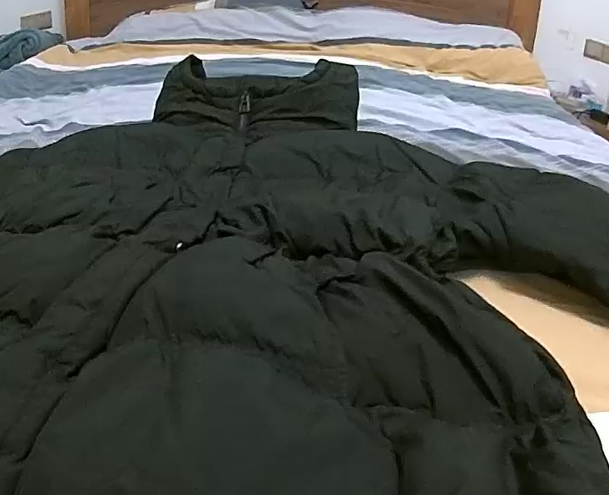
Does the gap between the lens and the point at <512, 59> exceed 60 cm?
a: Yes
b: No

a: Yes

What depth would a depth sensor at the camera report for the point at <332, 462>?
a: 21 cm
b: 31 cm

a: 21 cm

Give the depth of the point at <472, 329> relative to the camera.
a: 50 cm
b: 129 cm
c: 31 cm
d: 80 cm

c: 31 cm

I need to know which is nearer the camera, the point at <455, 19> or the point at <158, 224>.
a: the point at <455, 19>
b: the point at <158, 224>

b: the point at <158, 224>

how far is the point at <566, 84> from the point at <332, 462> in real life
a: 423 cm
b: 207 cm

b: 207 cm

